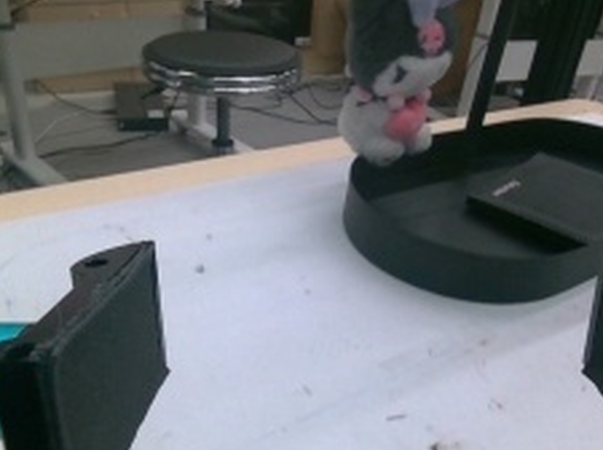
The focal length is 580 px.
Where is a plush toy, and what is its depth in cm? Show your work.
Pixel: (400, 20)
Endpoints: (349, 51), (451, 59)
Size in the image = √((451 - 349)² + (59 - 51)²) = 102 px
Actual size ≈ 6.0 cm
Distance from the camera = focal length · actual size / size in the image = 580 · 6.0 / 102 = 34.1 cm
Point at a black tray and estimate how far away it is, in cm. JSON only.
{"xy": [473, 258], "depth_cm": 29.7}
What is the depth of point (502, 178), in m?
0.419
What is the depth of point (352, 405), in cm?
24.1
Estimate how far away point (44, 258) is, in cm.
30.5
